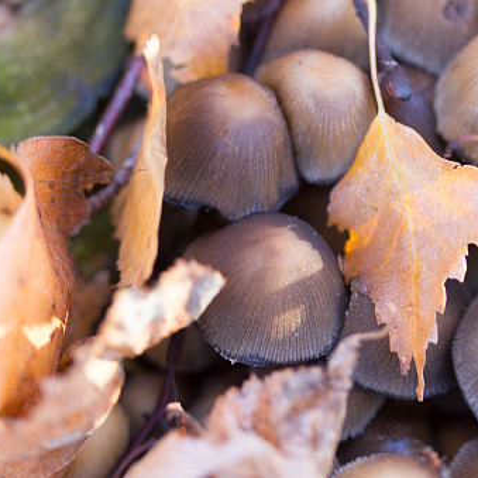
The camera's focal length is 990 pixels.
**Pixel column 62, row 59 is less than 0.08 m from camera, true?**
no

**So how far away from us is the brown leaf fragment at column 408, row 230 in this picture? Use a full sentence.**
The estimated depth of the brown leaf fragment at column 408, row 230 from the camera is 0.154 m.

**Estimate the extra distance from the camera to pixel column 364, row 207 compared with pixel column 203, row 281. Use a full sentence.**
The depth of pixel column 364, row 207 exceeds that of pixel column 203, row 281 by 0.023 m.

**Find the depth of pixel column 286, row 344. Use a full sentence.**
In camera coordinates, pixel column 286, row 344 has a depth of 0.153 m.

